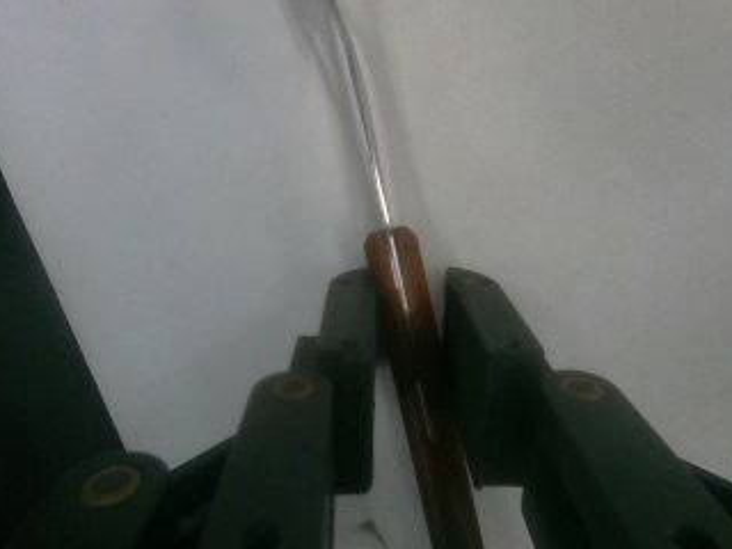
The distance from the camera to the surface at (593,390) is 6.8 cm.
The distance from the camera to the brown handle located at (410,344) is 8.8 cm.
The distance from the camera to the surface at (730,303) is 11.0 cm.
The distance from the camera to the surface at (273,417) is 6.1 cm.
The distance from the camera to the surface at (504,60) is 10.7 cm.
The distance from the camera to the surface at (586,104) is 10.8 cm.
